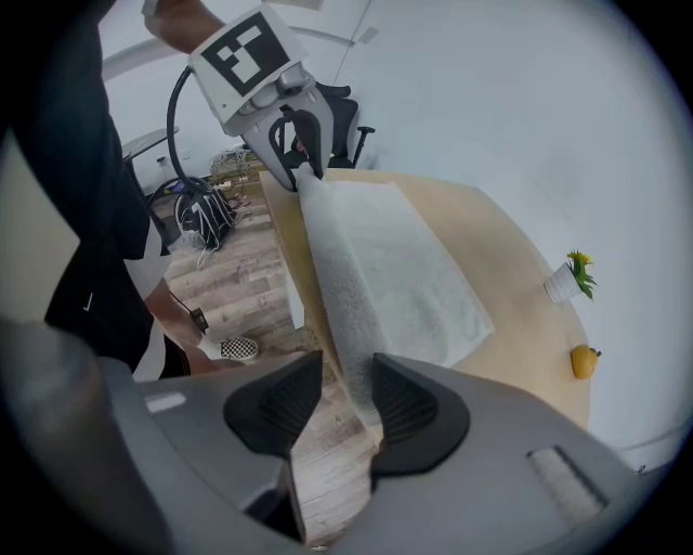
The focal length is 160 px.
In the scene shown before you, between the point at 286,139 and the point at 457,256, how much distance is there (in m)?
1.62

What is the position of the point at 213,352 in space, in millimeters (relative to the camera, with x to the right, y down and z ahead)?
(-599, 347, 556)

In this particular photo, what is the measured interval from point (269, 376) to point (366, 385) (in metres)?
0.08

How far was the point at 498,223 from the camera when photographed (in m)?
0.43

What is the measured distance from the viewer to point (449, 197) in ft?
1.28

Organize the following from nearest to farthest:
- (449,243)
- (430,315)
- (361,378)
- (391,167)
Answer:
(361,378) → (430,315) → (449,243) → (391,167)

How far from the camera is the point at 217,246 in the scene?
890 mm

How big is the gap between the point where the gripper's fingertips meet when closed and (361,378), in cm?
2.8

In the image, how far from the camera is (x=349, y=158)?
124.2cm

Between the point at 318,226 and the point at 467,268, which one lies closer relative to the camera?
the point at 318,226

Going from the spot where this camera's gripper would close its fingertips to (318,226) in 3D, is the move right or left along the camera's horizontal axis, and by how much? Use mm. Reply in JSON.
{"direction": "left", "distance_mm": 24}

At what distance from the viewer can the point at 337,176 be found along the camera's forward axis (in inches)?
10.85

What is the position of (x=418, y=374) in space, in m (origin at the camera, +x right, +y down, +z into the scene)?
(0.034, 0.050, 0.070)

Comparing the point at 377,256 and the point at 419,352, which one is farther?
the point at 377,256

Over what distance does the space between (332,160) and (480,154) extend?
95.4cm

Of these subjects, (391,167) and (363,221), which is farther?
(391,167)

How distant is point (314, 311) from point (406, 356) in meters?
0.09

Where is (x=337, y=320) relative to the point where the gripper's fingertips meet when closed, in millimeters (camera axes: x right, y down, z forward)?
(-3, -17, 20)

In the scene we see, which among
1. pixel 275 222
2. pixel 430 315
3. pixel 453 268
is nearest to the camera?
pixel 430 315

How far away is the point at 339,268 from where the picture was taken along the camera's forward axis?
14.2 centimetres

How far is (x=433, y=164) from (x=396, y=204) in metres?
0.92

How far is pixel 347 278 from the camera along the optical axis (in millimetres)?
139

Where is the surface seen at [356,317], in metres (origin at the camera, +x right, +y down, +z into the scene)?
(0.005, 0.034, 0.125)

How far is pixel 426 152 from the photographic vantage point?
2.779 feet

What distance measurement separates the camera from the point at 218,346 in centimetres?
58.8

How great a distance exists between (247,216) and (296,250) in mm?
1324

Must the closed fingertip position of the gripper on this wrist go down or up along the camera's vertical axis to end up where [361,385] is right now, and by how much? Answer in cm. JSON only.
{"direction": "down", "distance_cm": 2.9}
